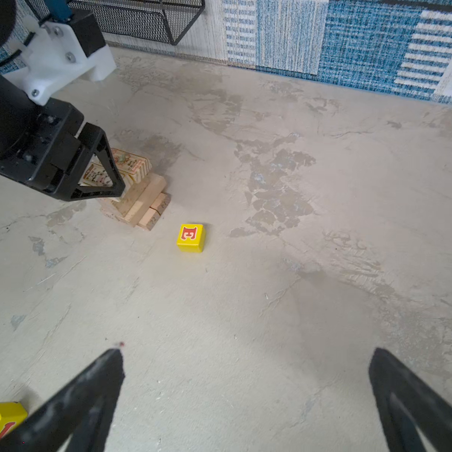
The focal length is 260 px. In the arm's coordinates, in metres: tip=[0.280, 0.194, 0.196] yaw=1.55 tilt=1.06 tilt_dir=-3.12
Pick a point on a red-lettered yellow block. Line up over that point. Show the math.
Red-lettered yellow block: pixel (192, 234)
Going straight down, the gripper lands at: (260, 391)
Error right in the picture ≈ -0.077 m
Error up in the picture ≈ 0.154 m
Picture right, in the arm's axes = (cos(yaw), sin(yaw)) = (cos(1.55), sin(1.55)) = (0.021, 1.000)
Picture up, in the arm's axes = (-sin(yaw), cos(yaw)) = (-1.000, 0.021)
Move = error right × picture right + error up × picture up = -0.077 × (0.021, 1.000) + 0.154 × (-1.000, 0.021) = (-0.156, -0.074) m
New position = tip + move = (0.280, 0.194) + (-0.156, -0.074) = (0.124, 0.120) m
Length of the move = √((-0.156)² + (-0.074)²) = 0.173 m
Lined up before the move (within 0.02 m)? 0.173 ≥ 0.02, so no
